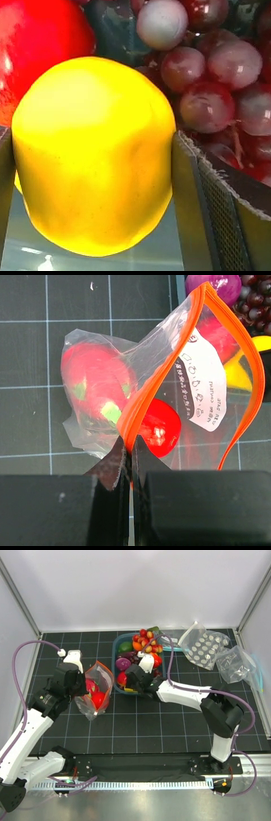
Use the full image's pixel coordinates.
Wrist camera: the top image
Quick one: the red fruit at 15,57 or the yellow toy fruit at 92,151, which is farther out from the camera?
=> red fruit
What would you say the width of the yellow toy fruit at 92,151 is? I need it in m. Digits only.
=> 0.057
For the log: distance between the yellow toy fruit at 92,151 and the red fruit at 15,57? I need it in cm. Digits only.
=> 6.2
